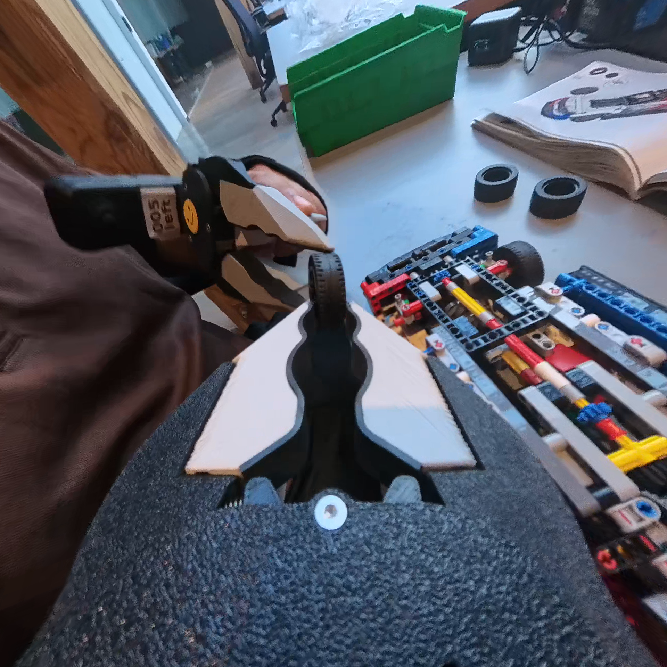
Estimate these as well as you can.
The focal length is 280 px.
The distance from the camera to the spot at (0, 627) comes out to 0.145 m.
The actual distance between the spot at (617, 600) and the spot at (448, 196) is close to 0.375 m.
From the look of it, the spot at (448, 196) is 0.357 m from the camera.
